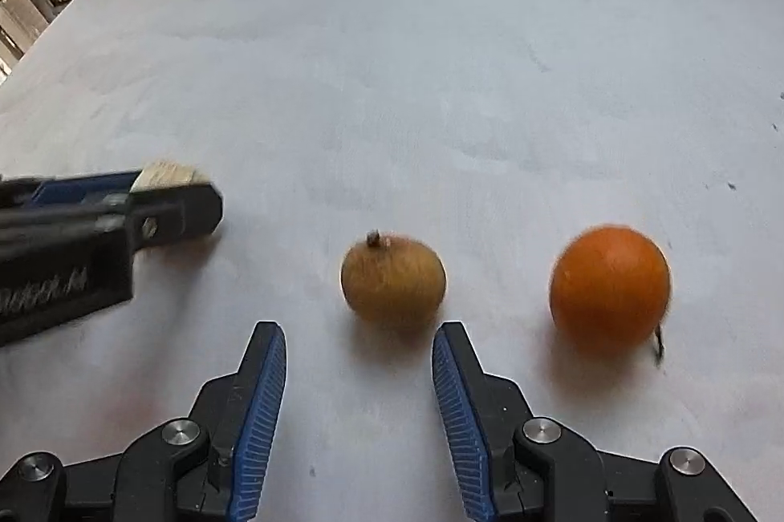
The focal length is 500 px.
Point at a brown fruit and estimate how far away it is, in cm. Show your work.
Location: (393, 278)
Opposite edges: (341, 270), (444, 290)
Apparent size = sqrt((444 - 341)^2 + (290 - 270)^2) = 105 px
True size: about 2.7 cm
Depth = focal length * true size / apparent size = 500 * 2.7 / 105 = 12.9 cm
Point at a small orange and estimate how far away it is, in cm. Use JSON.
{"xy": [611, 289], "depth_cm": 9.9}
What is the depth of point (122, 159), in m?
0.21
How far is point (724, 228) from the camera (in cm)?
12.0
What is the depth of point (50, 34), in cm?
33.7
